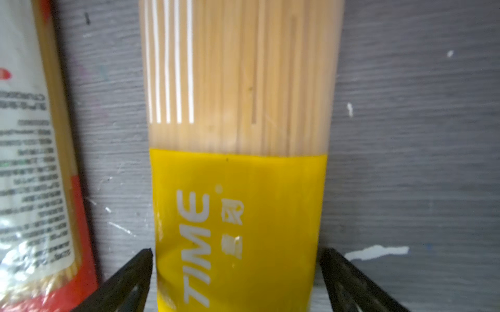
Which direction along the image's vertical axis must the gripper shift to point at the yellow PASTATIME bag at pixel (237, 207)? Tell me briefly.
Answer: Up in the wrist-cam view.
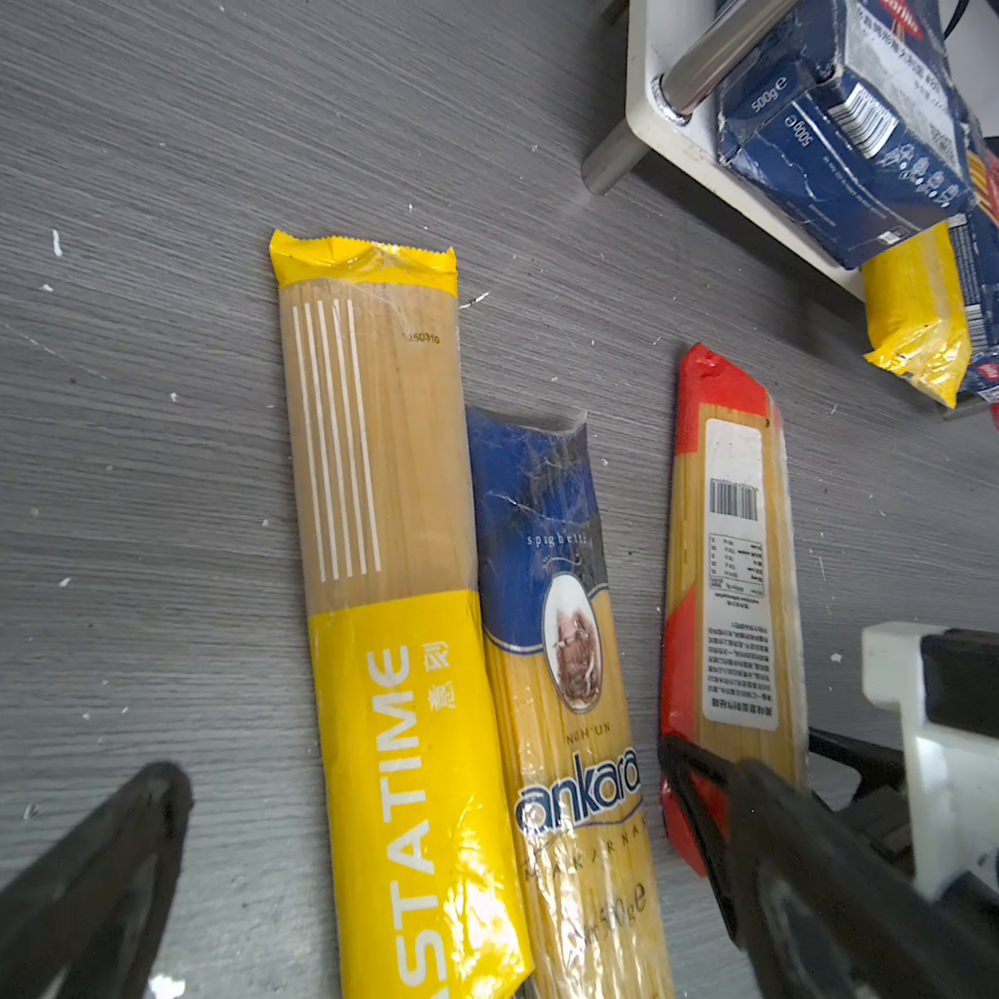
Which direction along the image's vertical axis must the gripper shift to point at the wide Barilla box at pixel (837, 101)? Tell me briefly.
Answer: Up in the wrist-cam view.
